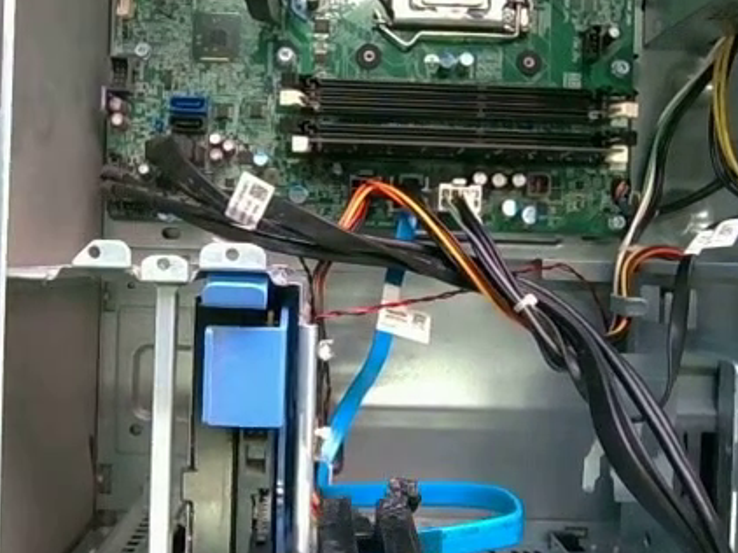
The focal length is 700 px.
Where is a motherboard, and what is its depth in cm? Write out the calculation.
Pixel: (352, 6)
Opposite edges: (113, 28), (634, 32)
Span in the image = sqrt((634 - 113)^2 + (32 - 28)^2) = 521 px
Physical span: about 24.3 cm
Distance from the camera = focal length * physical span / span in the image = 700 * 24.3 / 521 = 32.6 cm
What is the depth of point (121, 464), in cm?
33.1
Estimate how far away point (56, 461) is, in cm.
27.3
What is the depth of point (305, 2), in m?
0.318
